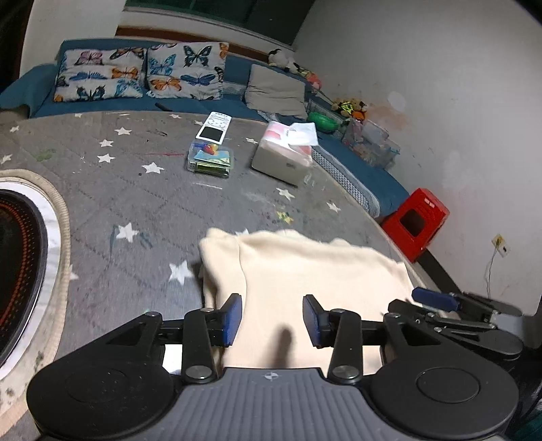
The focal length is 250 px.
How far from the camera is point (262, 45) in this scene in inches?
84.94

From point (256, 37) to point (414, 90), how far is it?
1.713 meters

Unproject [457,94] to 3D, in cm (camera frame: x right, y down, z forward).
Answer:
(143.8, -111.7, 131.1)

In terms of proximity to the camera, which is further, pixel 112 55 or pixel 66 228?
pixel 112 55

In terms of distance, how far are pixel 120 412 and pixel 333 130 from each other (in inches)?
89.77

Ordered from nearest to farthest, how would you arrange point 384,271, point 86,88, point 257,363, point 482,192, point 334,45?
point 257,363 → point 384,271 → point 86,88 → point 482,192 → point 334,45

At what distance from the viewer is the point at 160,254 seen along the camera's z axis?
0.214 metres

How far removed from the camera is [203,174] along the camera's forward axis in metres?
0.329

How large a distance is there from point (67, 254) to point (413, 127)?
2.230 m

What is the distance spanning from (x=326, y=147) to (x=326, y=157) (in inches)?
7.19

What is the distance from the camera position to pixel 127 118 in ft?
1.195

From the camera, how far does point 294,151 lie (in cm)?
36.8

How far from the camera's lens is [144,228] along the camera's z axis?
22.7 centimetres

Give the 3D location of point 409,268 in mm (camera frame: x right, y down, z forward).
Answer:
(228, 50, 376)

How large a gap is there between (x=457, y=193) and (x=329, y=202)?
67.63 inches

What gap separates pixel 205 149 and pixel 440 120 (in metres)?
1.989

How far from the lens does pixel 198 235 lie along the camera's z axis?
250 millimetres

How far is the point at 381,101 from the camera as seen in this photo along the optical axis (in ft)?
6.092

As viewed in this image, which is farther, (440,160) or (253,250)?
(440,160)

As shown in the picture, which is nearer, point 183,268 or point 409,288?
point 183,268

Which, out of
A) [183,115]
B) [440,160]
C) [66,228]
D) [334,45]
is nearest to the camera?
[66,228]

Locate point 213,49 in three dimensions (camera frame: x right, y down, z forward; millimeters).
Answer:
(-435, -1408, 1447)

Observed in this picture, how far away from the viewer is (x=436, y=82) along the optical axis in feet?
4.654
